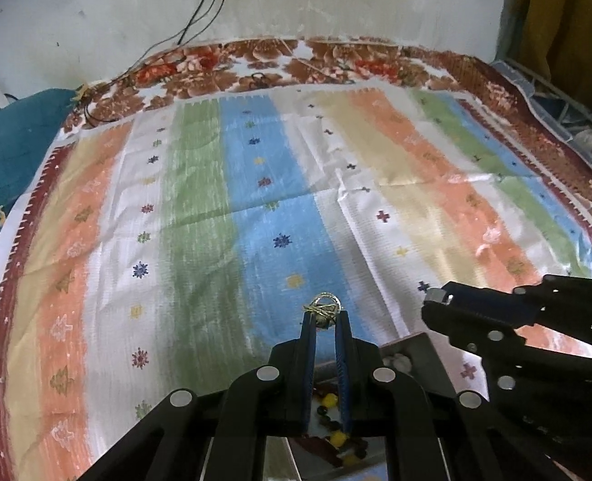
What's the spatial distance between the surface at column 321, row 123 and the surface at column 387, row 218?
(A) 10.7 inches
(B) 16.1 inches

A

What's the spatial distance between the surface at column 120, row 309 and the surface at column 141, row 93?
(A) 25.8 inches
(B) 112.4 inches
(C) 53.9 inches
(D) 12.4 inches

A

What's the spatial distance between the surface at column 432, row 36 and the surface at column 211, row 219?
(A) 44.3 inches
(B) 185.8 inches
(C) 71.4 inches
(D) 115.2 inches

A

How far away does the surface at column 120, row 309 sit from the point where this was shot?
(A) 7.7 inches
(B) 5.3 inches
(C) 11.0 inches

C

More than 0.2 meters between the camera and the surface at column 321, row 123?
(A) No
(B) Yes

B

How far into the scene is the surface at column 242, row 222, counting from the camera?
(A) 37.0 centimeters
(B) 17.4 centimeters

A

